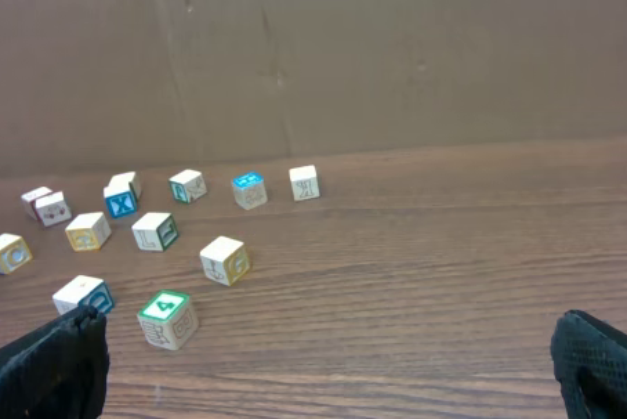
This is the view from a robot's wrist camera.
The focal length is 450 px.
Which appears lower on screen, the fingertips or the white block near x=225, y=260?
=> the fingertips
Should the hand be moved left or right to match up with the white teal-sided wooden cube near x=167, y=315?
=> left
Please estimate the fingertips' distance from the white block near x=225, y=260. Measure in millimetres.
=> 319 millimetres
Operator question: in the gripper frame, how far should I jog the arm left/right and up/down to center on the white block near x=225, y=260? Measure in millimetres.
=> left 102 millimetres and down 166 millimetres
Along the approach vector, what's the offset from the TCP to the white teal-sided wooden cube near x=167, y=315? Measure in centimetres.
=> 18.6 centimetres
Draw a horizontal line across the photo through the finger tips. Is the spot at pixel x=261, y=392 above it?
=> no
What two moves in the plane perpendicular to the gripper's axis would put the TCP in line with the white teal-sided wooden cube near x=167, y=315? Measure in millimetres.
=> left 130 millimetres and down 168 millimetres
